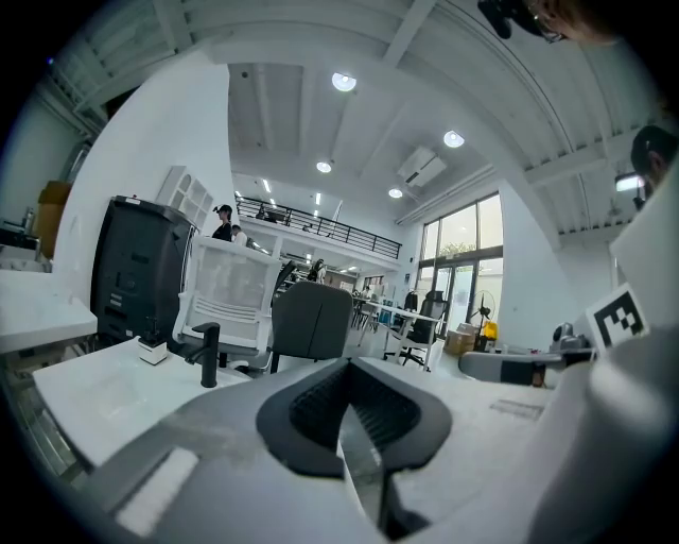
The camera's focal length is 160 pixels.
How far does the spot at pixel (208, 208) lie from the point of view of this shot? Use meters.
2.26 metres
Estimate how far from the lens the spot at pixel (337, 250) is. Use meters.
5.84 metres
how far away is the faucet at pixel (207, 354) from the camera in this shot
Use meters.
0.30 metres
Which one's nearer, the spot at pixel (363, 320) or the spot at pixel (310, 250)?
the spot at pixel (363, 320)
